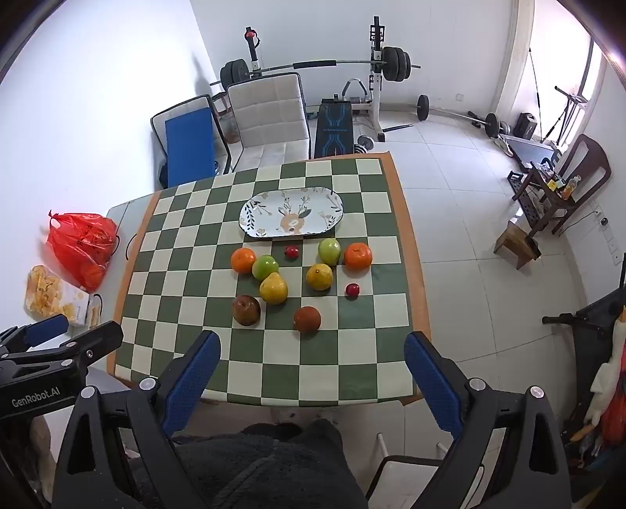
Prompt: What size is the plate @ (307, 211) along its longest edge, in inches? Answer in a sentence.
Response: The longest side of the plate @ (307, 211) is approximately 11.1 inches.

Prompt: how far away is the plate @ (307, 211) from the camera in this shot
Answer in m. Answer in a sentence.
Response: From the viewpoint of this photo, the plate @ (307, 211) is 0.635 metres away.

